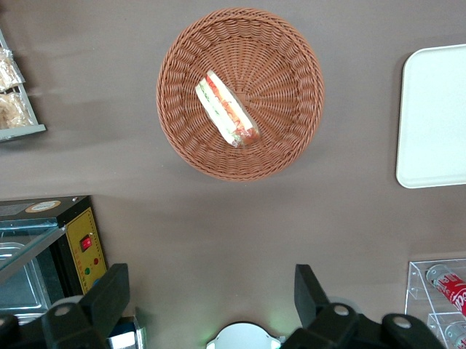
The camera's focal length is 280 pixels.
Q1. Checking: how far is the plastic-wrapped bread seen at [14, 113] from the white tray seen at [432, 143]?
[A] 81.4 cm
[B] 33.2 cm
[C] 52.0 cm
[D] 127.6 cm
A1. [A]

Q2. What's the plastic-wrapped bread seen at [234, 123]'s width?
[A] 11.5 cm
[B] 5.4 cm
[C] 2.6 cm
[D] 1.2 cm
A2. [B]

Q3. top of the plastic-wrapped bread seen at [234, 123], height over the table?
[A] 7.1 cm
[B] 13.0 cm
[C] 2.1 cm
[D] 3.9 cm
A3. [B]

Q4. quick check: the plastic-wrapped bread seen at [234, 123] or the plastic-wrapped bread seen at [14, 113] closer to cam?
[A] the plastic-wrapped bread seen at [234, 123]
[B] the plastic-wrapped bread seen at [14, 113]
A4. [A]

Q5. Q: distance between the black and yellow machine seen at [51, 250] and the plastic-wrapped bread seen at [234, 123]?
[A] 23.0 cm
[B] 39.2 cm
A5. [B]

